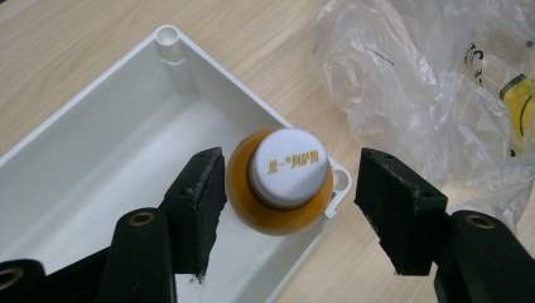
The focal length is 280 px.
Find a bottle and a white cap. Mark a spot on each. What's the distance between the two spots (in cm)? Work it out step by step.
Bottle: pixel (279, 173), depth ≈ 10.6 cm
White cap: pixel (290, 158), depth ≈ 10.8 cm
Difference across the image ≈ 0.7 cm
Depth difference = 10.8 − 10.6 = 0.2 cm
Total distance = √(difference across the image² + depth difference²) = √(0.7² + 0.2²) = 0.7 cm
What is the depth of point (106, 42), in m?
0.298
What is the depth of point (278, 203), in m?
0.112
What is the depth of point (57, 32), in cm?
29.6
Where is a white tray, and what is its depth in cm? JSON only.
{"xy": [94, 167], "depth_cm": 26.0}
